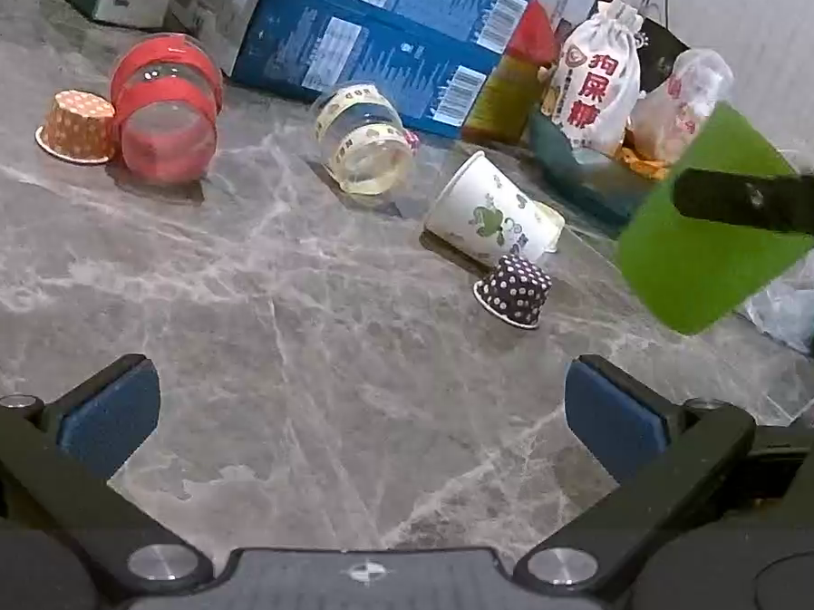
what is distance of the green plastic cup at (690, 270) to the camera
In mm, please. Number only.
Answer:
226
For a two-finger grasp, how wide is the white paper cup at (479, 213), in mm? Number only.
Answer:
80
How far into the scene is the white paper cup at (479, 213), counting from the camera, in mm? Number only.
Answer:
452
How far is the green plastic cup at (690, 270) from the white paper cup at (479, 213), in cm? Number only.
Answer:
23.1
